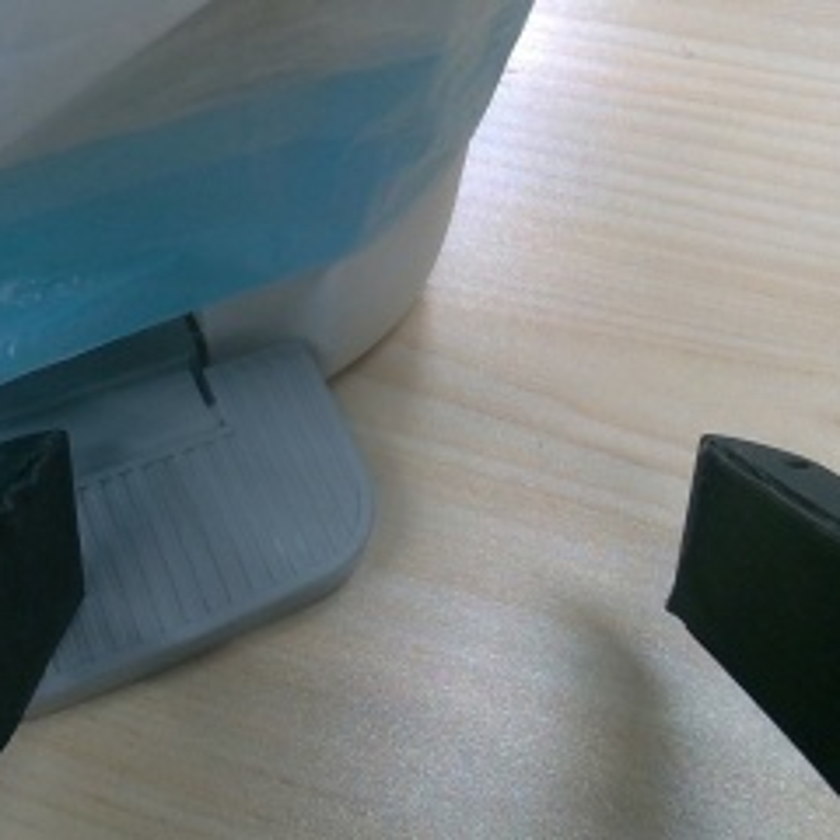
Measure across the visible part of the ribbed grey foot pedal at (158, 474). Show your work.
Physical size ≈ 4.3 cm
Edge pixels: (126, 376), (215, 642)
Apparent size = sqrt((215 - 126)^2 + (642 - 376)^2) = 280 px
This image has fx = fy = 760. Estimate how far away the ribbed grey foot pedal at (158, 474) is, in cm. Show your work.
Depth = focal length * physical size / apparent size = 760 * 4.3 / 280 = 11.7 cm
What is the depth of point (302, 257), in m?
0.107
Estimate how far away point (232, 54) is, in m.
0.077
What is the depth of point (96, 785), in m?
0.101
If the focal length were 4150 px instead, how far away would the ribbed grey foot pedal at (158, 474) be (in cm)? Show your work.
Depth = focal length * physical size / apparent size = 4150 * 4.3 / 280 = 63.7 cm
